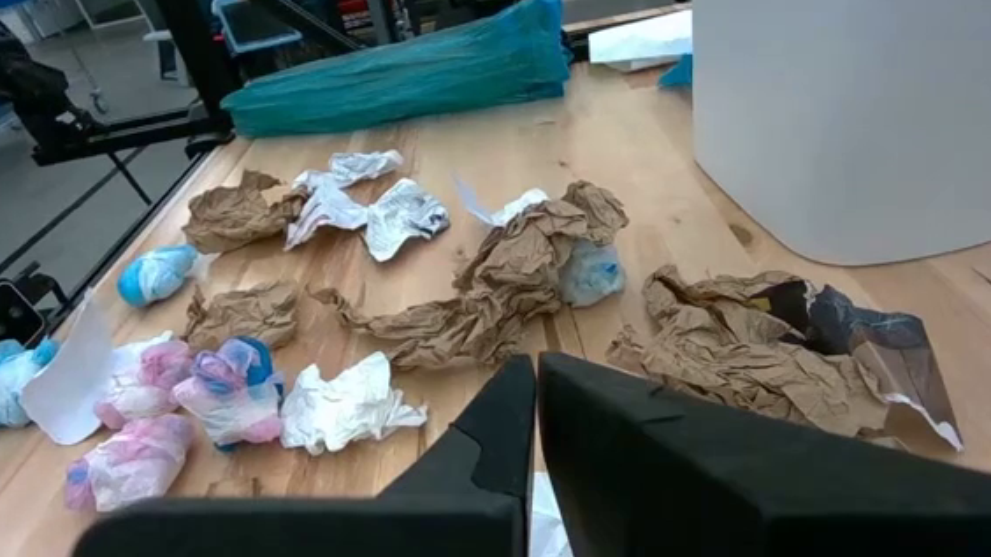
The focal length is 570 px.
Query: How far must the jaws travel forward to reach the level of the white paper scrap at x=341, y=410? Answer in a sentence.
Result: Ignoring sideways offset, the white paper scrap at x=341, y=410 is ahead of the fingertips along the tool axis by 14.7 centimeters.
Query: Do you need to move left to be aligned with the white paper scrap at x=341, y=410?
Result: Yes
